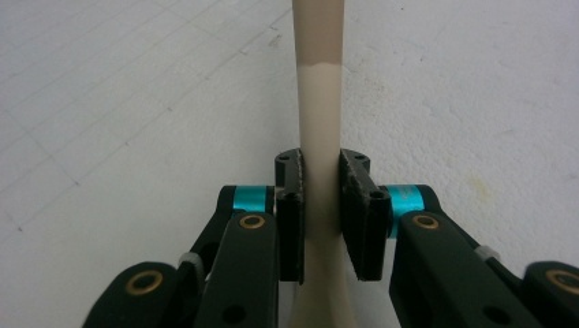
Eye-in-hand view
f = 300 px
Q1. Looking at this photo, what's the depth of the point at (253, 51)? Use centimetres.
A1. 15.2 centimetres.

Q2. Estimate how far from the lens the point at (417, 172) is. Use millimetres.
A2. 116 millimetres.

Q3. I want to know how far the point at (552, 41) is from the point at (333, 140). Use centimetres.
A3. 14.3 centimetres.

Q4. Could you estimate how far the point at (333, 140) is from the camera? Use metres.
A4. 0.094 metres.

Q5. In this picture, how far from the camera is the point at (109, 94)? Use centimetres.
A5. 14.0 centimetres.

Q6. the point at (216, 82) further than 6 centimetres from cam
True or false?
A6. True.

